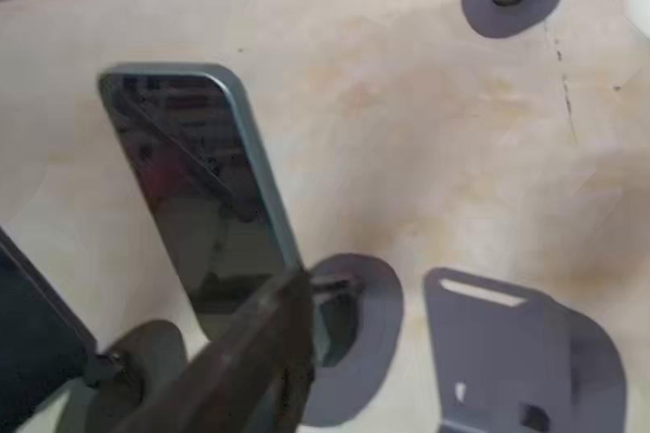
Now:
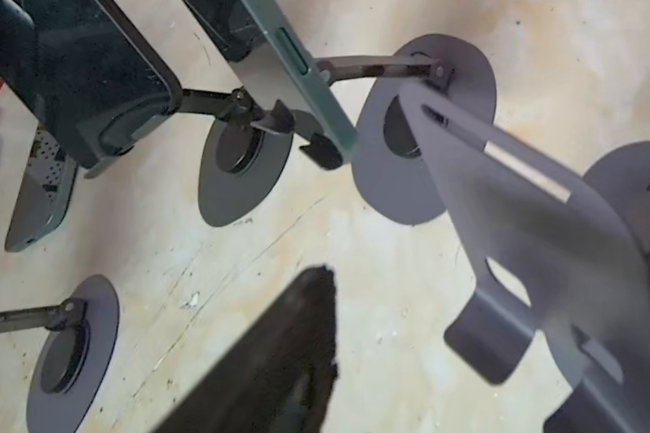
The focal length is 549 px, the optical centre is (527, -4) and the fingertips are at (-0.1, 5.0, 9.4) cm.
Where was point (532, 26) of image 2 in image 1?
[426, 235]
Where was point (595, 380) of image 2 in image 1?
out of view
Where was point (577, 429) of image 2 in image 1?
out of view
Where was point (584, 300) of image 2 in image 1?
[535, 381]
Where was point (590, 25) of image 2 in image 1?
[471, 227]
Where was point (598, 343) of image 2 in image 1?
[538, 410]
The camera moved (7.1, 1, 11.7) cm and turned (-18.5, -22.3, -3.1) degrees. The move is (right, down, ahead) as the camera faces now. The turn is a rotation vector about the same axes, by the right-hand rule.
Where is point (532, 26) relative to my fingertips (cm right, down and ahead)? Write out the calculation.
Match in image 1: (426, 235)
Lens distortion: small
Corrected for the turn = (426, 235) rotated by (18.5, 22.3, 3.1) degrees = (636, 43)
Shift in x = 636 - 532 = 104 px
Pixels from centre = 636 - 527 = 109 px
Depth = (focal length · move right - pixels from centre · move ahead) / shift = (549 · 7.1 - 109 · 11.7) / 104 = (3897.9 - 1275.3) / 104 = 2622.6 / 104 = 25.2 cm
Right of the camera = (x - centre x) · depth / focal length = (532 - 527) · 25.2 / 549 = 0.2 cm
Down from the camera = (y - centre y) · depth / focal length = (26 - (-4)) · 25.2 / 549 = 1.4 cm
Offset = (right, down, depth) - fingertips = (0.2, 1.4, 25.2) - (-0.1, 5.0, 9.4) = (0.3, -3.6, 15.8) cm
Between the fingers? no
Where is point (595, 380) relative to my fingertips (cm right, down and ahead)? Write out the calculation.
Match in image 1: out of view, so can't triangulate
Estimated depth ≈ 12.8 cm
Right of the camera ≈ 1.6 cm
Down from the camera ≈ 8.4 cm
Offset = (right, down, depth) - fingertips = (1.6, 8.4, 12.8) - (-0.1, 5.0, 9.4) = (1.7, 3.4, 3.4) cm
Between the fingers? no
